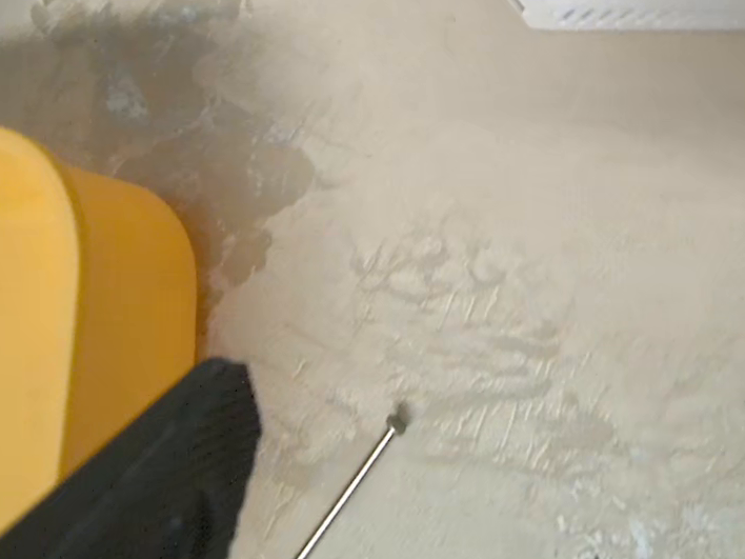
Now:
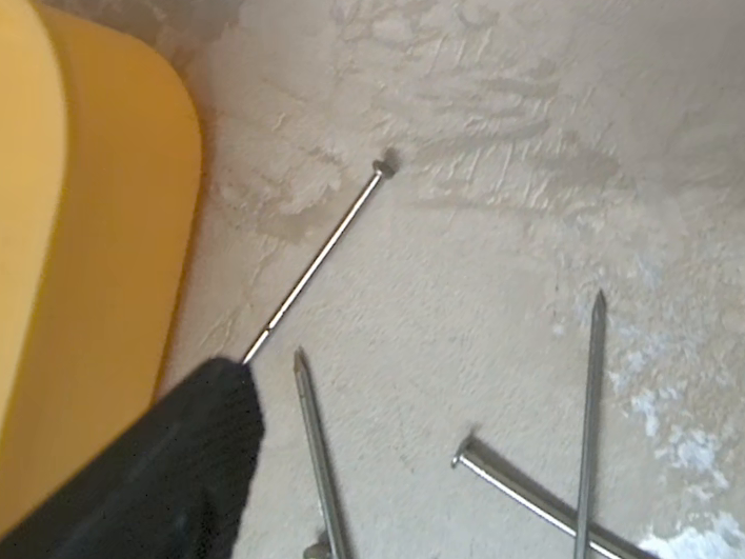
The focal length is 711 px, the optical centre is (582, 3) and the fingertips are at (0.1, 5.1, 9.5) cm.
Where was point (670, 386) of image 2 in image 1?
out of view
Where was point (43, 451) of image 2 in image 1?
out of view
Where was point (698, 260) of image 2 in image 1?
[686, 530]
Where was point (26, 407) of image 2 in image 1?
out of view
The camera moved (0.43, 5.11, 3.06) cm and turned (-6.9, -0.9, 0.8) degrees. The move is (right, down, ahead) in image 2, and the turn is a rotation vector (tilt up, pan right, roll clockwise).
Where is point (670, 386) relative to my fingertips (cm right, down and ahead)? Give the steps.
Match in image 1: out of view, so can't triangulate
Estimated depth ≈ 17.8 cm
Right of the camera ≈ 2.2 cm
Down from the camera ≈ 9.0 cm
Offset = (right, down, depth) - fingertips = (2.2, 9.0, 17.8) - (0.1, 5.1, 9.5) = (2.1, 3.9, 8.3) cm
Would the fingertips close on that exact spot? no
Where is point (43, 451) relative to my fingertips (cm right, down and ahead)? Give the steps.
Match in image 1: out of view, so can't triangulate
Estimated depth ≈ 16.0 cm
Right of the camera ≈ -12.2 cm
Down from the camera ≈ 9.4 cm
Offset = (right, down, depth) - fingertips = (-12.2, 9.4, 16.0) - (0.1, 5.1, 9.5) = (-12.3, 4.3, 6.5) cm
Would the fingertips close on that exact spot? no
